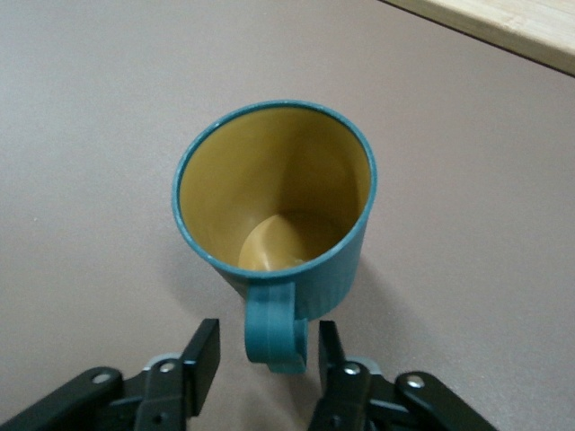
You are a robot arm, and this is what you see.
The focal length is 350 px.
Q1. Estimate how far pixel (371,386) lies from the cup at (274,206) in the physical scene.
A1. 134 mm.

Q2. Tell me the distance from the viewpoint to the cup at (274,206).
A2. 225 mm.

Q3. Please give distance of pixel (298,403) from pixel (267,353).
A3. 80 mm.

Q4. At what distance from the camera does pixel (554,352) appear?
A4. 182 mm.

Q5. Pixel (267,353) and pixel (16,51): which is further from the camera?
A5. Pixel (16,51).

